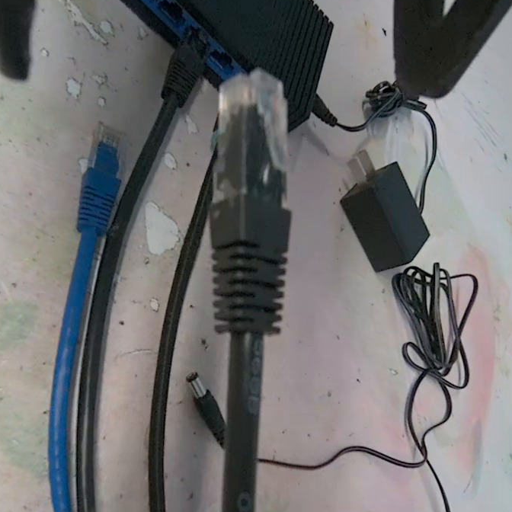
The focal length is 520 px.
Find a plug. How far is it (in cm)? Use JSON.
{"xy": [381, 209], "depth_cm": 29.7}
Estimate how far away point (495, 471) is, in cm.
38.6
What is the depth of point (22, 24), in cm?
6.9
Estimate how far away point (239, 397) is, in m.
0.089
